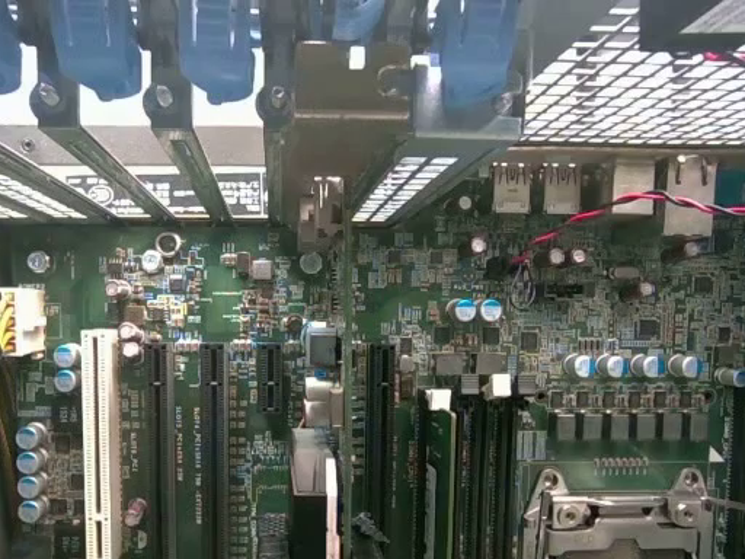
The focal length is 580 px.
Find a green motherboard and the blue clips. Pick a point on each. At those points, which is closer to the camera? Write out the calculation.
Green motherboard: pixel (234, 291), depth ≈ 21.3 cm
Blue clips: pixel (220, 44), depth ≈ 9.0 cm
Comparison: 9.0 < 21.3
Closer: blue clips
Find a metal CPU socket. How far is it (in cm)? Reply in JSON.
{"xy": [619, 546], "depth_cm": 22.1}
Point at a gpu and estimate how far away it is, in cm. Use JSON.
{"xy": [313, 510], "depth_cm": 12.3}
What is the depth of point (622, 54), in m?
0.114
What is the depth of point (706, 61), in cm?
11.7
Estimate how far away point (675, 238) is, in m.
0.209
